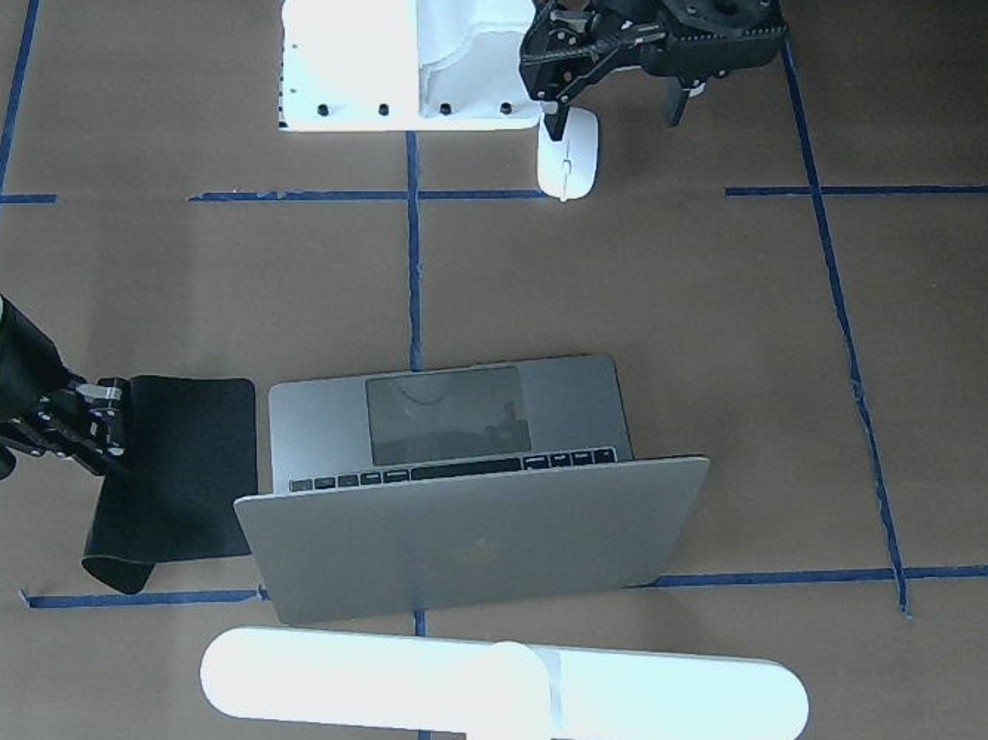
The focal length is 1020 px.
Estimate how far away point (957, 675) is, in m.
0.82
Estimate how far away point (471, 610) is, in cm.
82.9
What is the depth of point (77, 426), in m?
0.75
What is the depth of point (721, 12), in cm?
57.6
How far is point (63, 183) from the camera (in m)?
0.98
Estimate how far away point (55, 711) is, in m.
0.78
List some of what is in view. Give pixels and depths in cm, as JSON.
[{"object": "grey laptop", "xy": [506, 485], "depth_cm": 65.5}]
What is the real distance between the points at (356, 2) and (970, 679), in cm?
83.2
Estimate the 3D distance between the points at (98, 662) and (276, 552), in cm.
22.0
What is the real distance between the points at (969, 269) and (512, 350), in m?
0.46
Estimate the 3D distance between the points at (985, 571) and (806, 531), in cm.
15.0
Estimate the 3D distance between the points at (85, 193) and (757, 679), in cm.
80.7
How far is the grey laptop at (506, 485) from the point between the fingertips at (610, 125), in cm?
29.0
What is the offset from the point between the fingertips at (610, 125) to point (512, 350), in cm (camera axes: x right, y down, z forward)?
-6.8, 14.5, 17.8
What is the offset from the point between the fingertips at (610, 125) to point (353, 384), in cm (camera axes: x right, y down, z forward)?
-20.8, 17.8, 15.0
